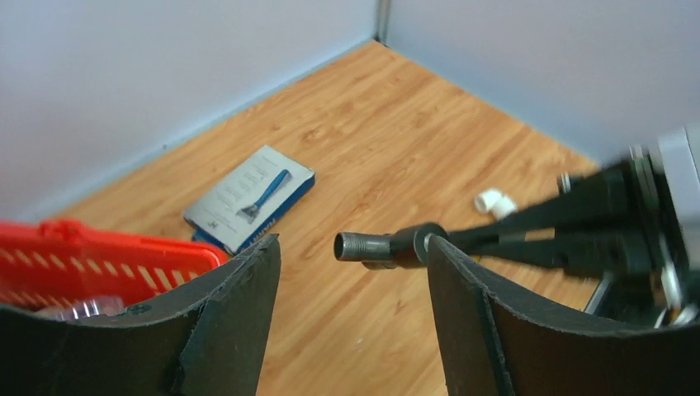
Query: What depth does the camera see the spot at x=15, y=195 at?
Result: 21.3 inches
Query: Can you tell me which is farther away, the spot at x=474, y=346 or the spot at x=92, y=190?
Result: the spot at x=92, y=190
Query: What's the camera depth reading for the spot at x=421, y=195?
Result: 25.0 inches
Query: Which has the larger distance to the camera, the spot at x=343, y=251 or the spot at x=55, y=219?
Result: the spot at x=55, y=219
